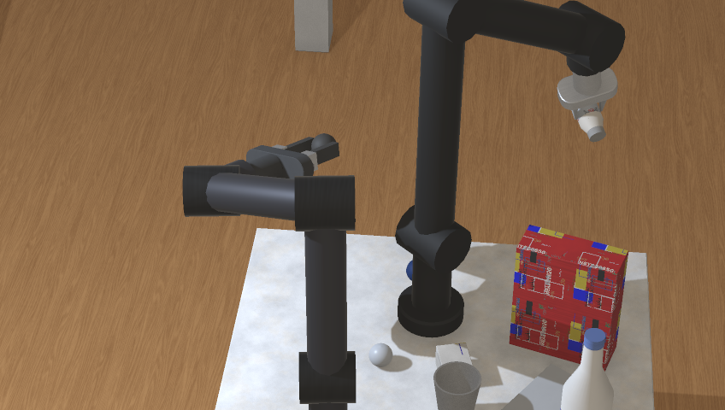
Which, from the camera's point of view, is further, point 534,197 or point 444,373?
point 534,197

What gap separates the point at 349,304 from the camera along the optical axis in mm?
2982

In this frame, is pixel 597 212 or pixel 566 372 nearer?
pixel 566 372

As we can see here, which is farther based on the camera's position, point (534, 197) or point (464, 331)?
point (534, 197)

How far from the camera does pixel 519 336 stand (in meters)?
2.884

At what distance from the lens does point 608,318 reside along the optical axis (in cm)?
278.1

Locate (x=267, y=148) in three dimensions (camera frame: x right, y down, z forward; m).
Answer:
(-0.155, -0.093, 2.799)

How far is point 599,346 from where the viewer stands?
97.54 inches

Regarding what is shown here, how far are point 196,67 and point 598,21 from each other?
2205mm

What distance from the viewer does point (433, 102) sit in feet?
8.670

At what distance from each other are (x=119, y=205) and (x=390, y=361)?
160.4 centimetres

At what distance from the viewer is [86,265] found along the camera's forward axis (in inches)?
161.82

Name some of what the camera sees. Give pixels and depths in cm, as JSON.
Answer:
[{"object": "box", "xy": [566, 293], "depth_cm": 278.6}]

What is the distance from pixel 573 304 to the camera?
2.794 meters

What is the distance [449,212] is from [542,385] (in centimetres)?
32.0

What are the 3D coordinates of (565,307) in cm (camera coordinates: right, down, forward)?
(33.1, 16.7, 280.4)

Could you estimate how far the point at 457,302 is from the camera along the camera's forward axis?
2.934 metres

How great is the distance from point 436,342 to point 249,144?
1.684 meters
